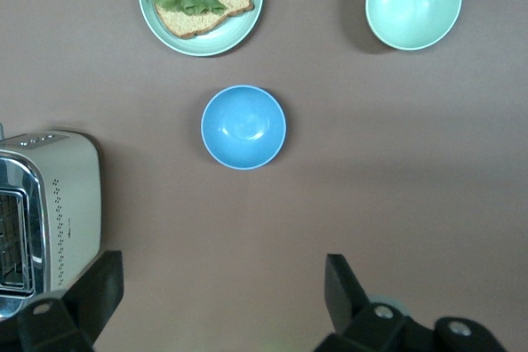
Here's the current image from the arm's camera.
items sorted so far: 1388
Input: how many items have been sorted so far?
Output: 1388 items
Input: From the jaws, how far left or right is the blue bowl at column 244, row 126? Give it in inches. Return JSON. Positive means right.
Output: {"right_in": 0.2}
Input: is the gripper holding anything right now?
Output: no, nothing
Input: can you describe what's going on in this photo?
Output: it's a view down onto a plain greyish-brown surface with a blue bowl near the middle, a mint green bowl at the top right and a plate with bread and leafy greens at the top. a white and silver toaster sits on the left. two dark gripper fingers reach in from the bottom edge.
